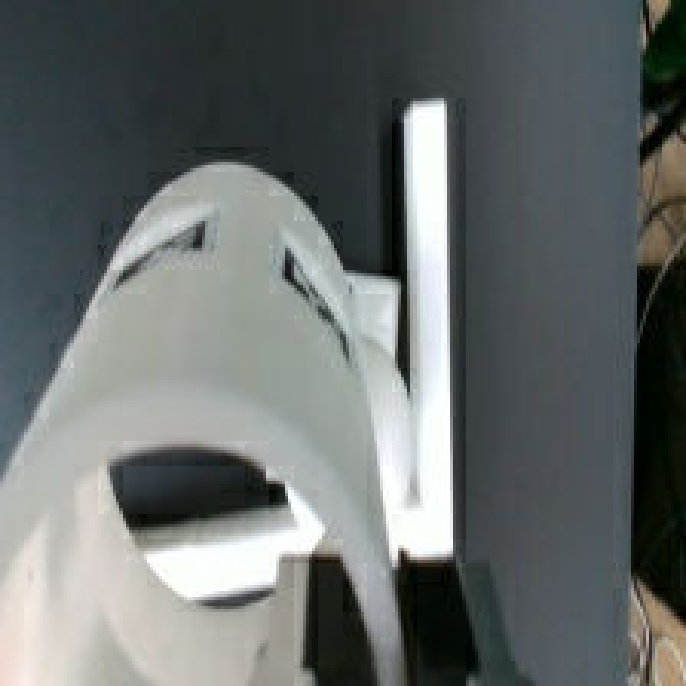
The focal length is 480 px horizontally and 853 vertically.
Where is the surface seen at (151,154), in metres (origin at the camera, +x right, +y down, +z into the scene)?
(-0.130, -0.068, 0.320)

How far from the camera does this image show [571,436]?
1.191 feet

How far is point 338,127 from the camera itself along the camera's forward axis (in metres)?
0.332

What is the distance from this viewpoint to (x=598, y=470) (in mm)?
367

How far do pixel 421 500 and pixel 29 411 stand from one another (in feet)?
0.865

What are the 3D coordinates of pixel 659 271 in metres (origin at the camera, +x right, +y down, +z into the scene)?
(0.772, -0.093, 1.200)

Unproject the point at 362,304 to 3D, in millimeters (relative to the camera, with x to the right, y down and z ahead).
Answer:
(10, -12, 325)

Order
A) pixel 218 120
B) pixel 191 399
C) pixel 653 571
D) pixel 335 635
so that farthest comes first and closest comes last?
pixel 653 571 → pixel 218 120 → pixel 335 635 → pixel 191 399

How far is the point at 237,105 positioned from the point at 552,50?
0.222 metres

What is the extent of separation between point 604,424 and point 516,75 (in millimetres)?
161

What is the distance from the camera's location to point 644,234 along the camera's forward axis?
1223mm

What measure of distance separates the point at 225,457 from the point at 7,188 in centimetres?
17.0

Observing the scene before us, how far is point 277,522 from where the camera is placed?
32.5 centimetres

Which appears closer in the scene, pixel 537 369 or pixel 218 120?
pixel 218 120

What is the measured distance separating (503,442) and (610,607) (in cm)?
11.6

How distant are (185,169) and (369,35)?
0.134 meters

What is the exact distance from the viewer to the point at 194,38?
319 mm

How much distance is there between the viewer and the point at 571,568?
14.55 inches

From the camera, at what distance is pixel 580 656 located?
1.230 feet

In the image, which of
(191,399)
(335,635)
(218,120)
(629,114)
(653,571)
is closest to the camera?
(191,399)

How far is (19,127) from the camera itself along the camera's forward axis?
0.311 m

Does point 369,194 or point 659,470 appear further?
point 659,470

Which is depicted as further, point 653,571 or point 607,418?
point 653,571
